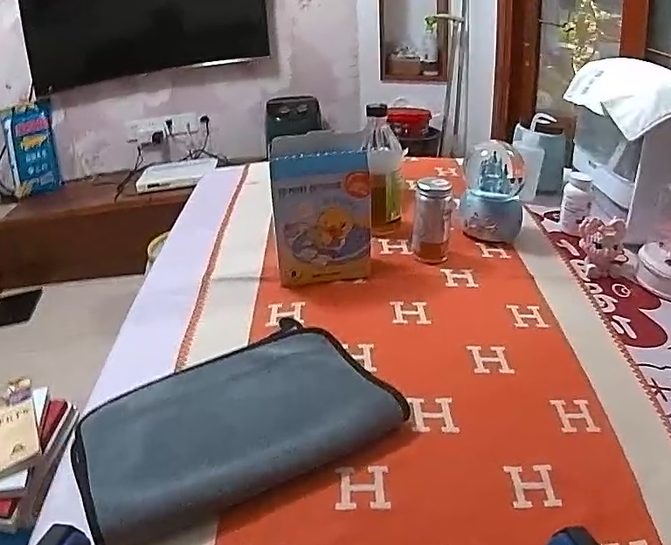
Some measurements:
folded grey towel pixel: (228, 430)
